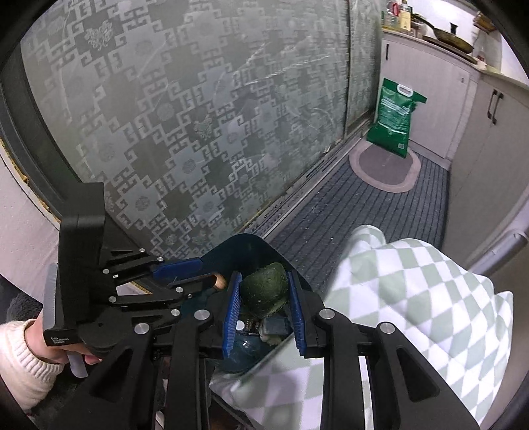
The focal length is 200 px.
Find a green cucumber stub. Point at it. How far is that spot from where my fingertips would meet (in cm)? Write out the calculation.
Where the fingertips would meet: at (265, 279), depth ≈ 12.9 cm
Green cucumber stub: at (264, 291), depth ≈ 10.5 cm
Ahead = object depth - fingertip depth = 10.5 - 12.9 = -2.4 cm
Right of the fingertips ≈ -0.1 cm
Down from the fingertips ≈ 0.0 cm
Total distance = sqrt(ahead^2 + right^2 + down^2) = sqrt((-2.4)^2 + (-0.1)^2 + 0.0^2) = 2.4 cm
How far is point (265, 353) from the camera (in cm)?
48.7
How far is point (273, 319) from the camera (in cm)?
53.2
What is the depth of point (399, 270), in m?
0.160
